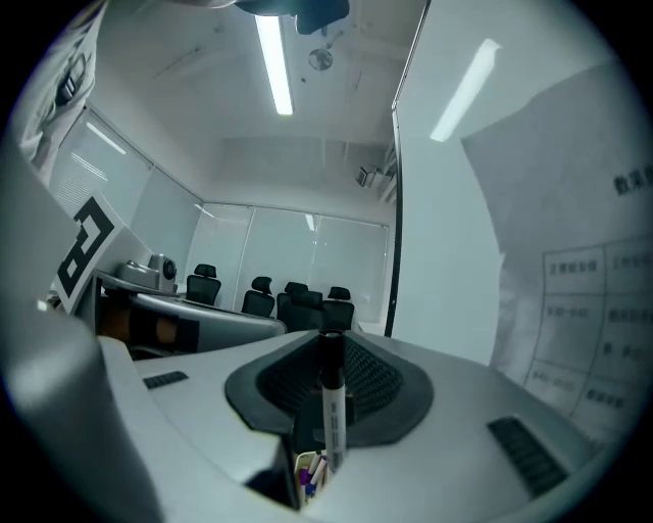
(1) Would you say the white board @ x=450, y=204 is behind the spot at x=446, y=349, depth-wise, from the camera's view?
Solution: Yes
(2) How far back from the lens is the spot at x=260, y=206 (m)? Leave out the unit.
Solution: 2.389
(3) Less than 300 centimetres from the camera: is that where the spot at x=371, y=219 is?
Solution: Yes
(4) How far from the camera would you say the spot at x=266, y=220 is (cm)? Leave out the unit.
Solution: 236.5
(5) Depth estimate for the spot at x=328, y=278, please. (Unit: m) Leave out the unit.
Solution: 2.272
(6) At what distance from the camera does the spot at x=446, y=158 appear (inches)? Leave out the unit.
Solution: 4.6
